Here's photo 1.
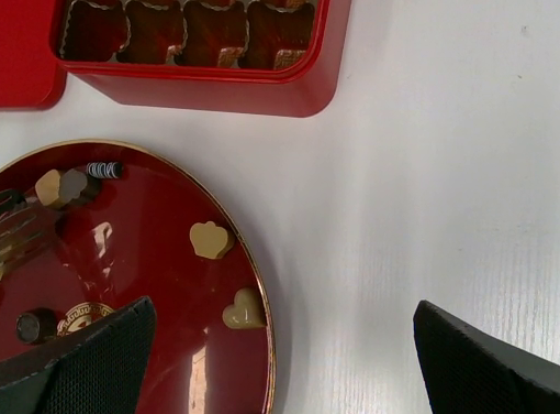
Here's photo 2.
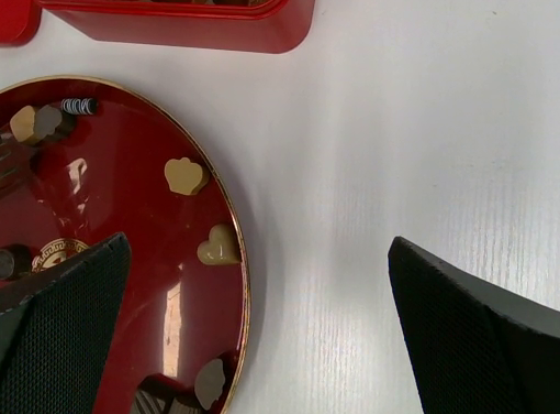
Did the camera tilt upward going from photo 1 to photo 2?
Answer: No
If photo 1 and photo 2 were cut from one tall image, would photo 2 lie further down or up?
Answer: Down
